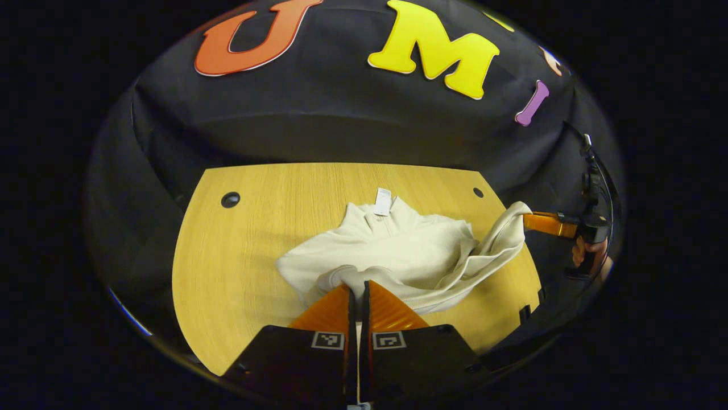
the depth at the wooden table located at x=239, y=257, in inches? Number only. 12.2
Need depth of pixel x=251, y=290 from the camera. Report lengths in inches. Number only. 10.8
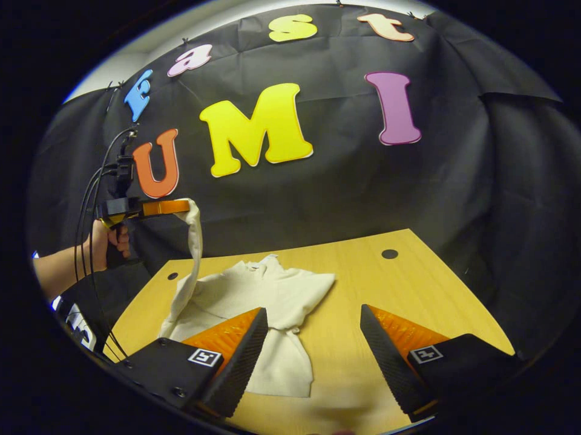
the depth at the wooden table located at x=409, y=284, in inches? Number only. 16.1
Need depth of the garment located at x=264, y=302 from the camera. Report lengths in inches. Number only. 18.3
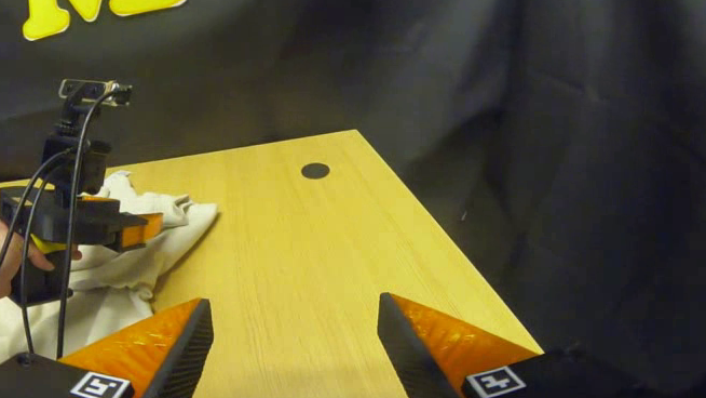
the depth at the table located at x=293, y=267, in inches? Number only. 18.4
Need depth of pixel x=71, y=151 from the camera. Report lengths in inches. Number only. 9.0
